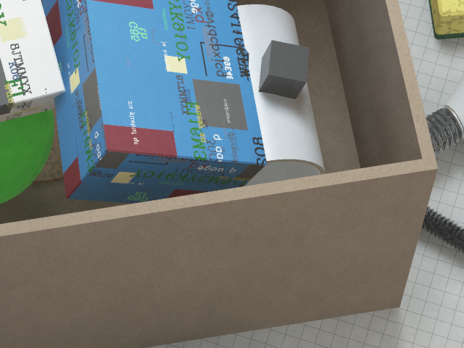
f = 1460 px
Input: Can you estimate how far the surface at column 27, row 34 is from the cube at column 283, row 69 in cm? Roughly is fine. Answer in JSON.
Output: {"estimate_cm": 18}
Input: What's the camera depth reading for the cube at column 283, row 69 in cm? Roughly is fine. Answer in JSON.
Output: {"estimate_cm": 89}
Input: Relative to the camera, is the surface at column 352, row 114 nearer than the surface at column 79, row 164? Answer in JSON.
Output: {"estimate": false}
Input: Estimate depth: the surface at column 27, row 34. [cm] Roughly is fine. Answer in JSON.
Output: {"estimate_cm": 78}
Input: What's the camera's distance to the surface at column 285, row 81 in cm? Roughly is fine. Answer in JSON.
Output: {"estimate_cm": 89}
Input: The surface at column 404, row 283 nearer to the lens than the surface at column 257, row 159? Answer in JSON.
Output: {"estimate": false}
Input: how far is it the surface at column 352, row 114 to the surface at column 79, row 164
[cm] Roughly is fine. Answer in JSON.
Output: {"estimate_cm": 26}
